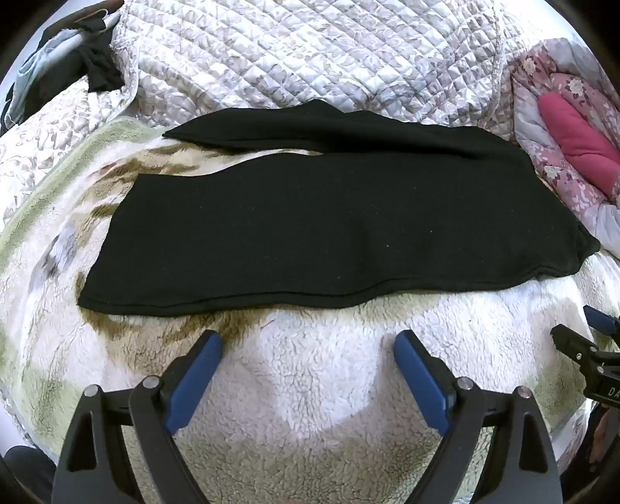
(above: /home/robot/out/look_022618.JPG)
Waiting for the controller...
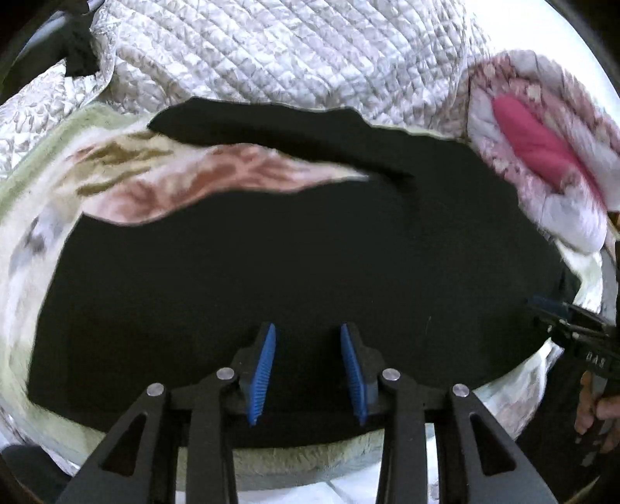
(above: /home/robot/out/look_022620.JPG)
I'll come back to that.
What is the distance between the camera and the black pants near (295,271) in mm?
147 mm
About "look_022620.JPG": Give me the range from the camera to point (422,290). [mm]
151 mm
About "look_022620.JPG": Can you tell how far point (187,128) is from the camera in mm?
243 mm
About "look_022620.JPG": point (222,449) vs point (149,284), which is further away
point (149,284)
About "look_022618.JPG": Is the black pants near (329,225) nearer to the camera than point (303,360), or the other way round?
point (303,360)
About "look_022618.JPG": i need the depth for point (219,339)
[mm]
107 mm
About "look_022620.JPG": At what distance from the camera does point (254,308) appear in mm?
129 mm
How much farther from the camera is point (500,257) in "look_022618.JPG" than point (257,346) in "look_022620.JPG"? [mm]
37 mm
